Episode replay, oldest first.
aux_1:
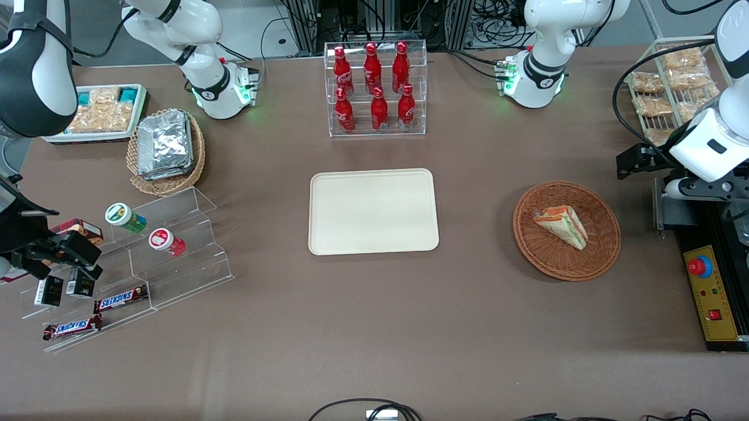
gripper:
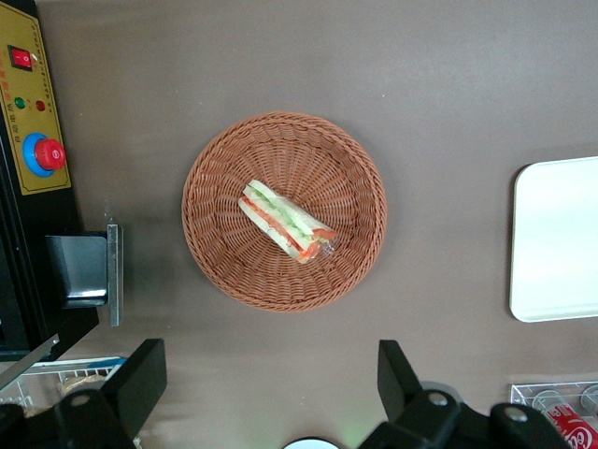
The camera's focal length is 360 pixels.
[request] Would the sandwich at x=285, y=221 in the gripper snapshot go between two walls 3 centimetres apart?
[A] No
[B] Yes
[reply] A
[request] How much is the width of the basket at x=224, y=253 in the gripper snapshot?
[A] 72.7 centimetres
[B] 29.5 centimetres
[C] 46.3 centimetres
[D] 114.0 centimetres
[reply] B
